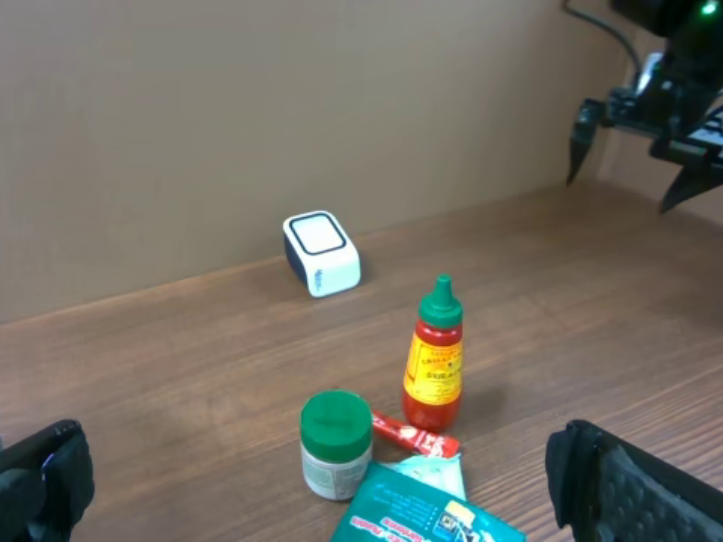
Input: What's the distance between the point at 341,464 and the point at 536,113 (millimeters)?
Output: About 822 mm.
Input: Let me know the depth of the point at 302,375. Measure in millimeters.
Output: About 595 mm.
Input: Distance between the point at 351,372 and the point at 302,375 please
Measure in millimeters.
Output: About 61 mm.
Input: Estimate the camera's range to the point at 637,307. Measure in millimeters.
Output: About 721 mm.
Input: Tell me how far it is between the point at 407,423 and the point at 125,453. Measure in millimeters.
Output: About 299 mm.
